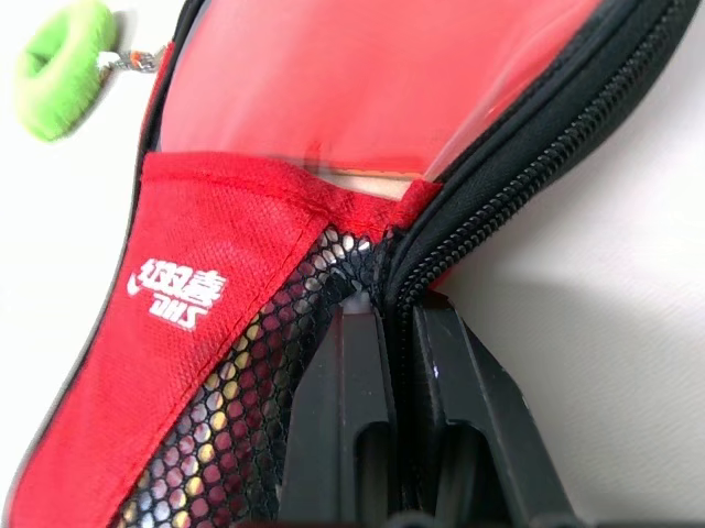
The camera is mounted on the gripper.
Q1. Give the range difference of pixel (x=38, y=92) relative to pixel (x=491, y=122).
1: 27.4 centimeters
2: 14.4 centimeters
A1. 2

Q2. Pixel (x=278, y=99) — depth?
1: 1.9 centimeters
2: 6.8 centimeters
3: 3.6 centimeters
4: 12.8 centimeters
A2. 4

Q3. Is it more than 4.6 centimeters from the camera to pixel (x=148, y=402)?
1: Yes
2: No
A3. 1

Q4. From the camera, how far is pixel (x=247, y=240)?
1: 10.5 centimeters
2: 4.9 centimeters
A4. 1

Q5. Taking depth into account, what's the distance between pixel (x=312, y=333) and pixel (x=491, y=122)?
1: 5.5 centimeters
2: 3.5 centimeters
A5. 1

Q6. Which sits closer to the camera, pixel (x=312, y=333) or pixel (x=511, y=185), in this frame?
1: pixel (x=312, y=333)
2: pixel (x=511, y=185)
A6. 2

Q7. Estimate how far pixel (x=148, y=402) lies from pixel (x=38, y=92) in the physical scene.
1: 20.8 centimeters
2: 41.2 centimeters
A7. 1

